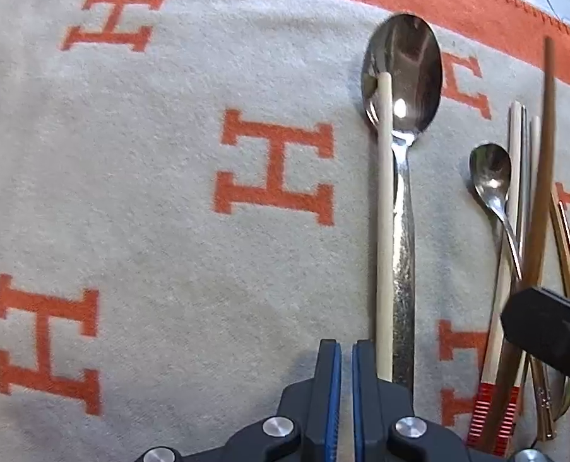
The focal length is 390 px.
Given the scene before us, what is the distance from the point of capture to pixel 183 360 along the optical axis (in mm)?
125

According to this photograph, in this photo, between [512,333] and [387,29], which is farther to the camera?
[387,29]

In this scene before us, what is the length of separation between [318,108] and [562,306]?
0.122 metres

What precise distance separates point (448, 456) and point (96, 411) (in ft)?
0.373

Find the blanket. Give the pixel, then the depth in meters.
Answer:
(120,201), 0.136 meters

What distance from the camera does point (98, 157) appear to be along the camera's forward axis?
0.457ft

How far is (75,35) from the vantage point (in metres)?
0.152

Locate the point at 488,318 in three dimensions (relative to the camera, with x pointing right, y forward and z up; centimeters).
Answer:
(8.6, 14.7, -3.8)

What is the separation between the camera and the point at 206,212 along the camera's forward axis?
141 mm

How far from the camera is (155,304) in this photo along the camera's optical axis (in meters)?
0.129

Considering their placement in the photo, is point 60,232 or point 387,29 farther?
point 387,29

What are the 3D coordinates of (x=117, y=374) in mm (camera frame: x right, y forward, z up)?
(-60, 120, -48)

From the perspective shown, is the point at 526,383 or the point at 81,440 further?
the point at 526,383

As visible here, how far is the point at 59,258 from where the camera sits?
0.127 metres

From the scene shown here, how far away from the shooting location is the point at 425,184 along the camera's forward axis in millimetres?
158

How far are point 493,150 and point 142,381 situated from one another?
0.577ft

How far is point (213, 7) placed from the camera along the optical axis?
16.7cm

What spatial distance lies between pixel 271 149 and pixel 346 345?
3.15 inches
